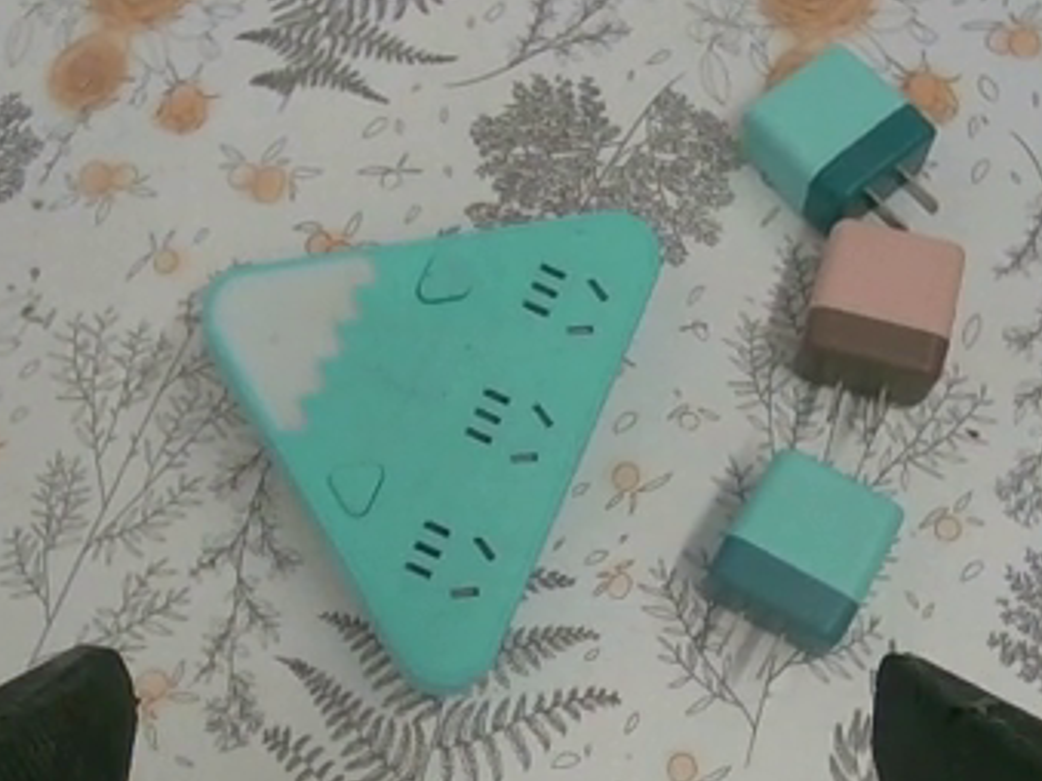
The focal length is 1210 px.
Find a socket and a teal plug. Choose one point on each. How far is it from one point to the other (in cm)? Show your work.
Socket: at (425, 382), depth ≈ 34.2 cm
Teal plug: at (837, 139), depth ≈ 36.5 cm
Offset in the image plane ≈ 14.6 cm
Depth offset = 36.5 - 34.2 = 2.3 cm
Distance = sqrt(offset in the image plane^2 + depth offset^2) = sqrt(14.6^2 + 2.3^2) = 14.8 cm
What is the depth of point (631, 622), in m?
0.360
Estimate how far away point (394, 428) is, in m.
0.339
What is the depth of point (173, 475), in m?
0.383
